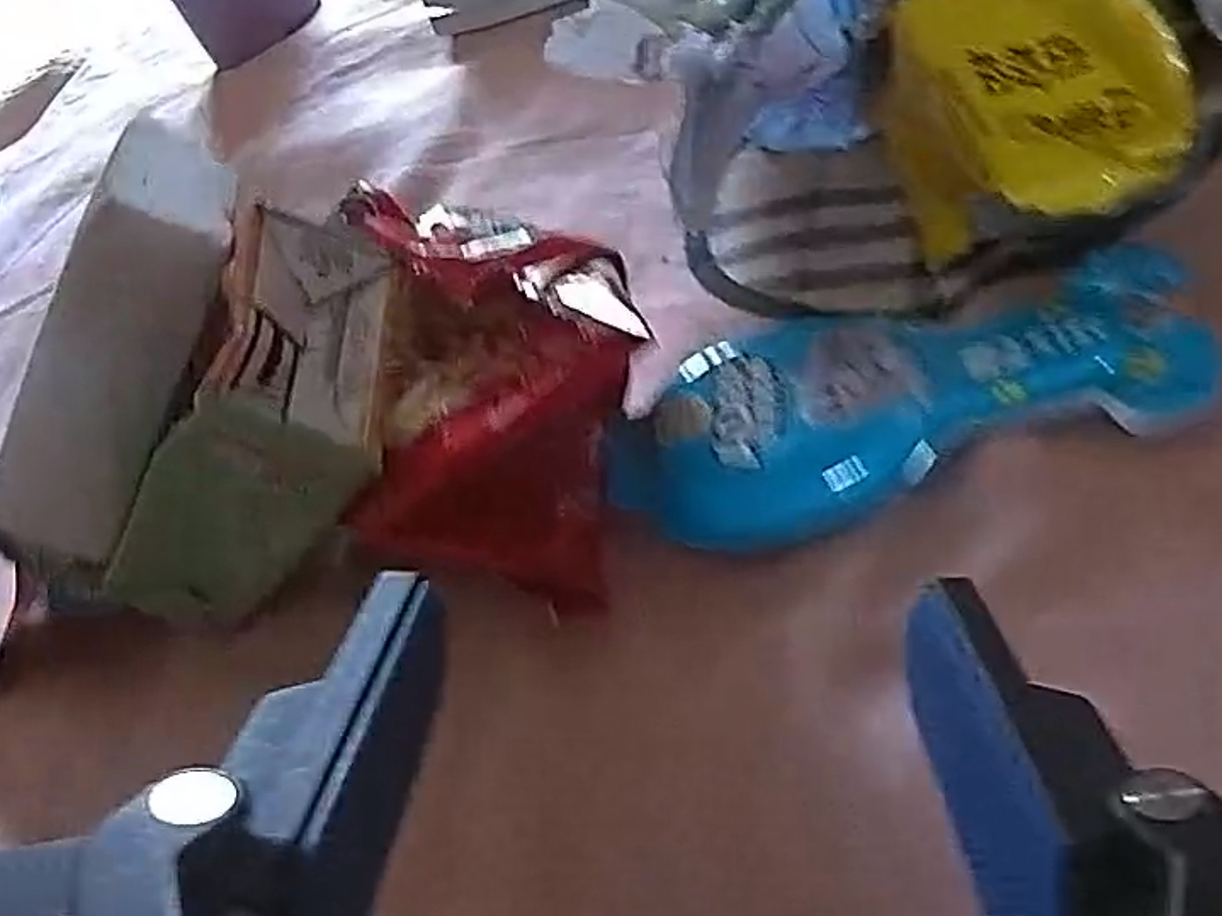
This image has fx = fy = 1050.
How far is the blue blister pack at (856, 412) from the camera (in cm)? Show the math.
Physical size ~ 10.5 cm
Edges: (607, 489), (1182, 312)
Size in the image = sqrt((1182 - 607)**2 + (489 - 312)**2) = 602 px
Distance = focal length * physical size / size in the image = 1050 * 10.5 / 602 = 18.3 cm
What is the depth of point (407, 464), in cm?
16.7
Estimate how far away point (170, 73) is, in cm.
49.9
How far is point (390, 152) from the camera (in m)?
0.321
